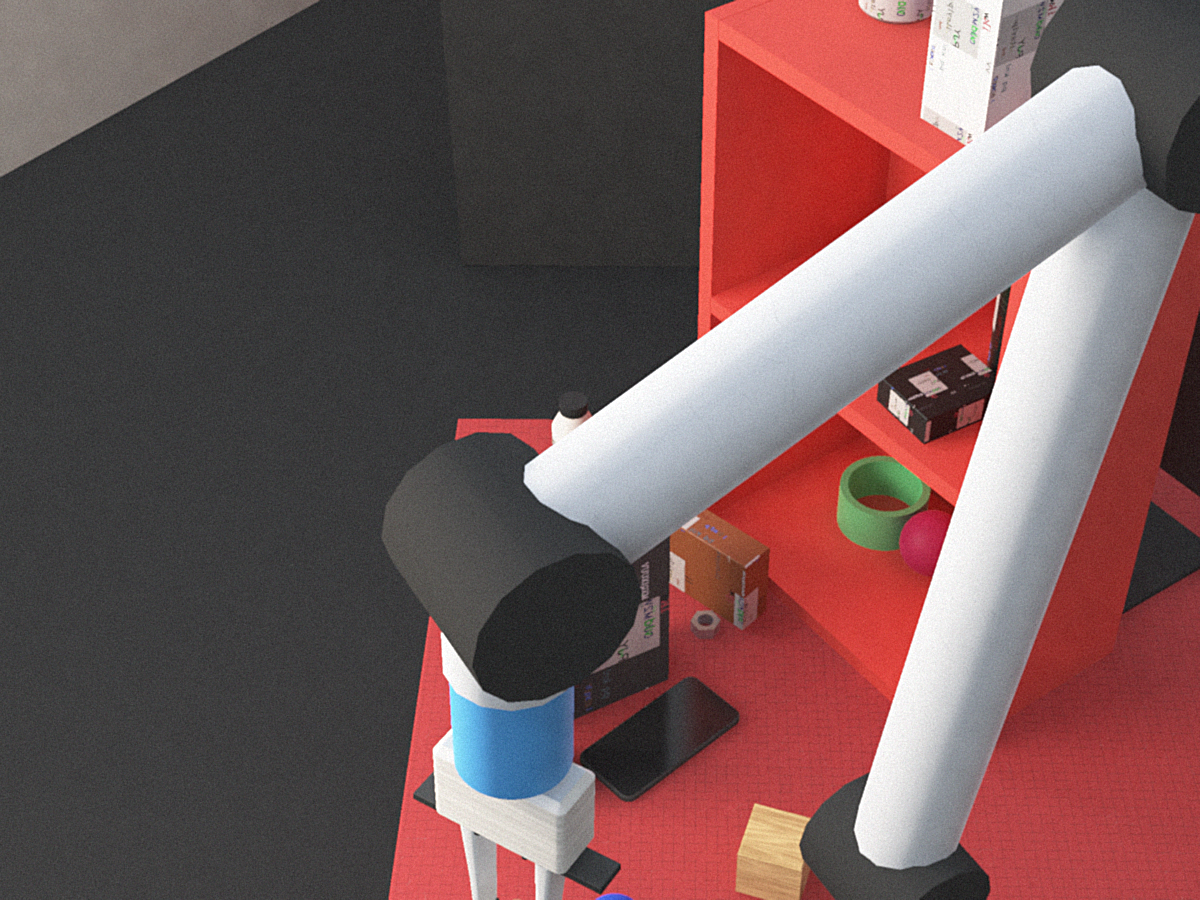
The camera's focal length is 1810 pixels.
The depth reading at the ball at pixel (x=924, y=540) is 179 cm.
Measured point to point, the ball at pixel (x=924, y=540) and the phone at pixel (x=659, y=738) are 33 cm apart.
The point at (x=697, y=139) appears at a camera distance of 340 cm.
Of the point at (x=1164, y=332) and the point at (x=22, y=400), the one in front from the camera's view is the point at (x=1164, y=332).
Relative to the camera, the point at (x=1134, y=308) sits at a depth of 102 cm.
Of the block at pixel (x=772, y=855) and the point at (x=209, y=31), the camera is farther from the point at (x=209, y=31).
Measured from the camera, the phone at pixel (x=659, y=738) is 169 cm away.
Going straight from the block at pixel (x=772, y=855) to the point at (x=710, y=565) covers 34 cm.
